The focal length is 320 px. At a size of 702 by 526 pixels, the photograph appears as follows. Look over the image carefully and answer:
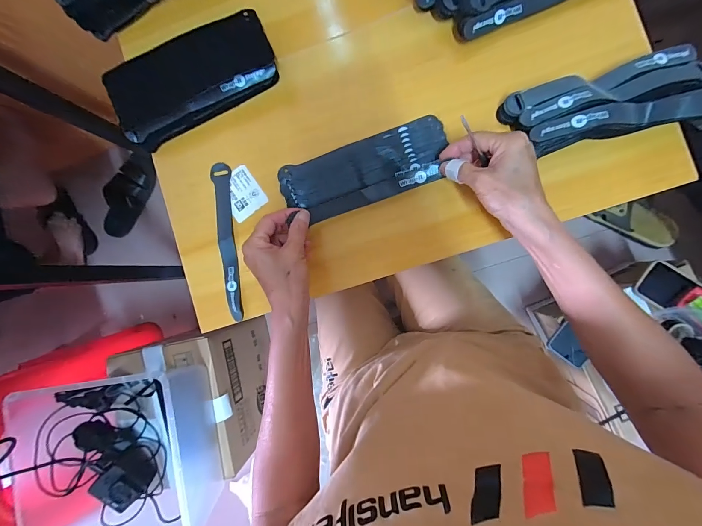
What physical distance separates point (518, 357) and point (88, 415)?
0.778m

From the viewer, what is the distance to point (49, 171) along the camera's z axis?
0.927 meters

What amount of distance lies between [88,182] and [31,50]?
0.452 metres

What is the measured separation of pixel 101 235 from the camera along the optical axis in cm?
104.9

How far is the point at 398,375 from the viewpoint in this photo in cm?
36.4

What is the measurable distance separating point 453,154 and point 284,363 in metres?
0.279

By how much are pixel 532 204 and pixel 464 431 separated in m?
0.194

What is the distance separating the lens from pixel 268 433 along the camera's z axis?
0.319 metres

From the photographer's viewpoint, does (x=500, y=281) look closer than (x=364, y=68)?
No

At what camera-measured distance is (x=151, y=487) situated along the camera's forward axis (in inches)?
25.15

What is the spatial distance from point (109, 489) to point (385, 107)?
81.0 centimetres

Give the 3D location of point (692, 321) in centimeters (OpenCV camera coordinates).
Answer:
(64.7, 11.0, 60.2)

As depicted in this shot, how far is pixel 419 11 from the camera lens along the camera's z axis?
38.3 centimetres

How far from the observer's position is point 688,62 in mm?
323

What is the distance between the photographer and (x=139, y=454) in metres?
0.648

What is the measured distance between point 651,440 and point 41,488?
2.817 feet

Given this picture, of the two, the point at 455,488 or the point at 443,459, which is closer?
the point at 455,488

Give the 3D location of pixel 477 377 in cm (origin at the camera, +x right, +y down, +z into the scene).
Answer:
(11.8, 10.6, 30.0)

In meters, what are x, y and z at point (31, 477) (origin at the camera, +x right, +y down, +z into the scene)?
(-0.537, 0.360, 0.551)

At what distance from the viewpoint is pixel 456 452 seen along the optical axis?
0.220 meters

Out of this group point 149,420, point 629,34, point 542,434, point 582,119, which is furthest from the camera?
point 149,420

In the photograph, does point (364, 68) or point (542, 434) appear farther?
point (364, 68)

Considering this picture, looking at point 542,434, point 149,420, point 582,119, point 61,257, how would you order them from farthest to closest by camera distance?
point 61,257 → point 149,420 → point 582,119 → point 542,434
